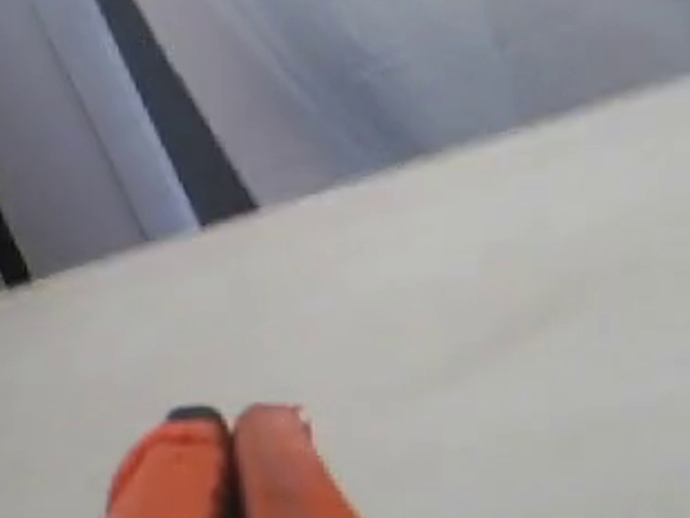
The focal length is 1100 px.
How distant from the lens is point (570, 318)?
528mm

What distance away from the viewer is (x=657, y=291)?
522 millimetres

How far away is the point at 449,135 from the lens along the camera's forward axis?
2.939 ft

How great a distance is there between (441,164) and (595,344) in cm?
23.8

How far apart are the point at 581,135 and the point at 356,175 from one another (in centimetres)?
28.8

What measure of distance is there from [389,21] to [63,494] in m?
0.465

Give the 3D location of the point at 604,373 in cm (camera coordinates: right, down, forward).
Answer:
(10.8, 4.8, 48.5)

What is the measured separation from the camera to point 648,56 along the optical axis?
84.5 centimetres

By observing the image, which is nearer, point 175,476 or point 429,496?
point 175,476

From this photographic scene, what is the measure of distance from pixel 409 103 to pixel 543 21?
121 millimetres

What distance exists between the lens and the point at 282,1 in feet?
2.818

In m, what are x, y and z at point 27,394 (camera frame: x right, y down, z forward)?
(-0.189, 0.081, 0.646)

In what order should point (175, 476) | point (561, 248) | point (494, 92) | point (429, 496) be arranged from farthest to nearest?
1. point (494, 92)
2. point (561, 248)
3. point (429, 496)
4. point (175, 476)

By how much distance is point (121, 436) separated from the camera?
1.872 feet

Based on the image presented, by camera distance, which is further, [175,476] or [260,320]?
[260,320]

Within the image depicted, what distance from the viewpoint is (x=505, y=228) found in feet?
2.028

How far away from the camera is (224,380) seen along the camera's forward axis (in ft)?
1.910

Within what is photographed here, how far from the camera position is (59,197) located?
45.45 inches

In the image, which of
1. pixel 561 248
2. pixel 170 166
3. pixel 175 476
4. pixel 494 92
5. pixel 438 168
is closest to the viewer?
pixel 175 476

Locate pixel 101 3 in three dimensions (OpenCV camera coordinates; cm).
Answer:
(-23.0, -24.2, 101.3)

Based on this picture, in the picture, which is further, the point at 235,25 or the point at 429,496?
the point at 235,25

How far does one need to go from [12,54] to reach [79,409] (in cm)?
56.1

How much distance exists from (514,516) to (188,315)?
28.2cm
